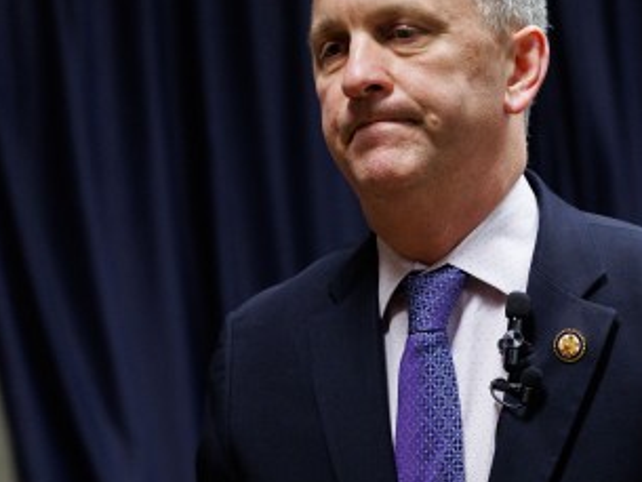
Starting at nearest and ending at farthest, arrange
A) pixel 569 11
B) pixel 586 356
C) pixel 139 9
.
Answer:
pixel 586 356 → pixel 139 9 → pixel 569 11

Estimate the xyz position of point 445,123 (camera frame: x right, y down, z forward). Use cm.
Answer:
(11, -10, 288)

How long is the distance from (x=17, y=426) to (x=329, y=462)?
337 centimetres

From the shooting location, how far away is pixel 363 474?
2.94 m

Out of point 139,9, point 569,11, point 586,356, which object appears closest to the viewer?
point 586,356

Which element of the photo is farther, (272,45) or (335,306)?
(272,45)

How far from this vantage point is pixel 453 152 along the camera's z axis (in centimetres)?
292

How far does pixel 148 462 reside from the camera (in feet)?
21.7

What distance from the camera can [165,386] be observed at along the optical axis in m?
6.67

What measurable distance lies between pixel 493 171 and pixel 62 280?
3.49 m

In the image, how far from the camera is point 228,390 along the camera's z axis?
3173 mm

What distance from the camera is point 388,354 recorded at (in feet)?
10.2

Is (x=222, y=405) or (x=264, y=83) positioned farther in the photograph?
(x=264, y=83)

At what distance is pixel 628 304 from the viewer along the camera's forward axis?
2890 millimetres

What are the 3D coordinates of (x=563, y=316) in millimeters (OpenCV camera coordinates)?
(215, 67, 2882)

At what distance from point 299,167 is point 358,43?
412cm

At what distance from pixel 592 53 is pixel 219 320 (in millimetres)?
1490

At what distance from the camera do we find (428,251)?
3043mm

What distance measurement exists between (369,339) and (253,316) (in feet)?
0.72

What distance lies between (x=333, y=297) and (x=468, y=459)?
12.5 inches

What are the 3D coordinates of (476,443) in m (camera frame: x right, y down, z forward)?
(0.14, 0.18, 2.92)

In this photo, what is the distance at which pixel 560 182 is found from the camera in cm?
794

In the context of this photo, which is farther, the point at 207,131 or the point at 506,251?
the point at 207,131
